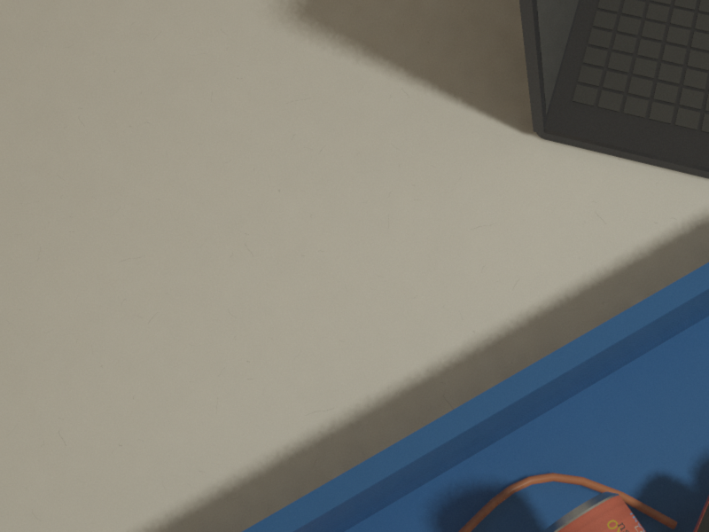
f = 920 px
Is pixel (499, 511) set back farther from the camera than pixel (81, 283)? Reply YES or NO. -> NO
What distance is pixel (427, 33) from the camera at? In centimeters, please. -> 74.1cm
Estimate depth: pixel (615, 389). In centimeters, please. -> 59.6cm
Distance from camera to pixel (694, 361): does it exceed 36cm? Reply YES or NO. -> YES
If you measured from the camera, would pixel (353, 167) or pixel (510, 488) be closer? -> pixel (510, 488)
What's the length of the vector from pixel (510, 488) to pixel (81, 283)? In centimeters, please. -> 32.5cm
